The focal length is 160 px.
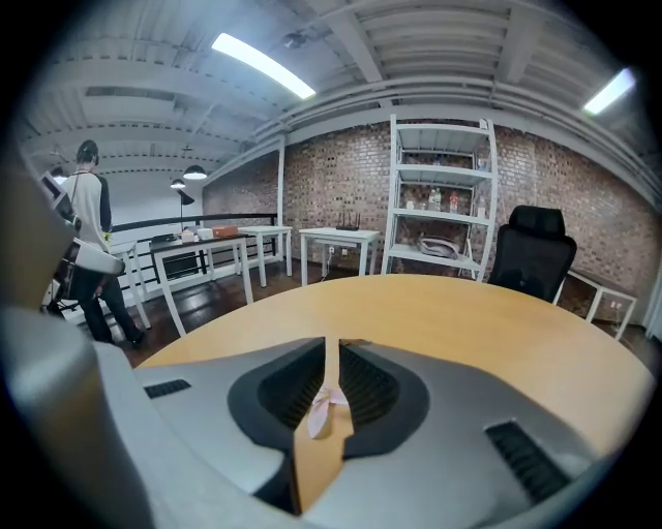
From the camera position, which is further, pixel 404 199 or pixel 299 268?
pixel 299 268

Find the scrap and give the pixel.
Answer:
[327, 406]

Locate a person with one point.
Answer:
(91, 204)

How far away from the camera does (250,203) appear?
3.540m

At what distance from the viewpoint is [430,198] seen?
130.1 cm

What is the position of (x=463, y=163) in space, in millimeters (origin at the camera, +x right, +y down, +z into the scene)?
(1557, -1179, 1348)

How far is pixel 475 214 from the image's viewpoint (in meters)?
1.403

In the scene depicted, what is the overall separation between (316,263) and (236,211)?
3105 mm

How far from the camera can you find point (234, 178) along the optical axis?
377.7 cm

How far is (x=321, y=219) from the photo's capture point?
8.357ft

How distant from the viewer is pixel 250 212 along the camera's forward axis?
3.595 metres

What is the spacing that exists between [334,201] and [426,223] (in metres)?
1.365

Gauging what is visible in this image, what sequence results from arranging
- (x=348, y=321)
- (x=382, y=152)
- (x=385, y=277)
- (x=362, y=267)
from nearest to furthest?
(x=348, y=321) → (x=385, y=277) → (x=362, y=267) → (x=382, y=152)

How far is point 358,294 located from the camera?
338 millimetres

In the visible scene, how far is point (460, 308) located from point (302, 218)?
2753mm

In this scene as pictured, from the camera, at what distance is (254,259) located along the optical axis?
8.858 feet

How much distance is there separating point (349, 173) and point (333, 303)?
2.317 m

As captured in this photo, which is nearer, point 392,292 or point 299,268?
point 392,292

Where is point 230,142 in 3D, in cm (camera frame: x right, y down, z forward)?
(-267.6, -316.5, 305.8)
